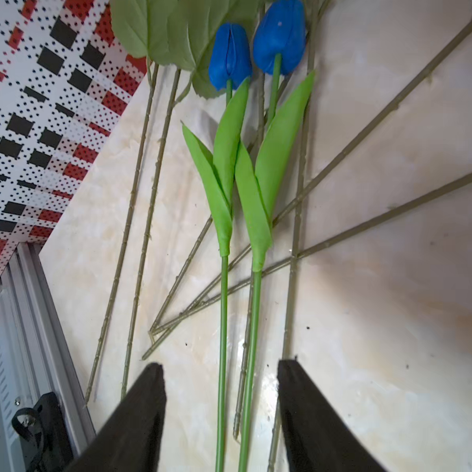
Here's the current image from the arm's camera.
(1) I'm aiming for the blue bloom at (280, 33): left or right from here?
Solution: right
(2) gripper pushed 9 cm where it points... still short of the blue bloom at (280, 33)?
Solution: yes
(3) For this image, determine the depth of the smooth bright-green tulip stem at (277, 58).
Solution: 16.9 cm
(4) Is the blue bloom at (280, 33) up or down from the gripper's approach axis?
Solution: up
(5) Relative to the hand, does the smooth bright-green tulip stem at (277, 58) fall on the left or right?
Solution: right
